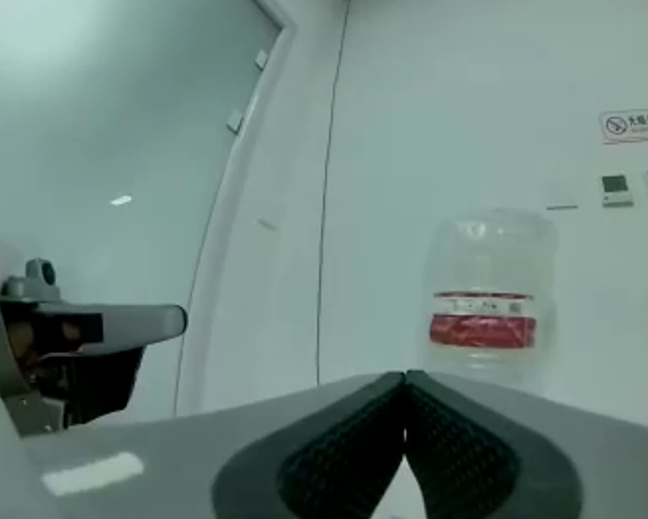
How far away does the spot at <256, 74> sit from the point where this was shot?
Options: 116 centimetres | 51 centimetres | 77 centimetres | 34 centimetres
116 centimetres
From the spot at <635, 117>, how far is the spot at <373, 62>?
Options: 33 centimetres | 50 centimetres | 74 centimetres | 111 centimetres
111 centimetres
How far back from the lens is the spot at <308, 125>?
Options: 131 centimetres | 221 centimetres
131 centimetres
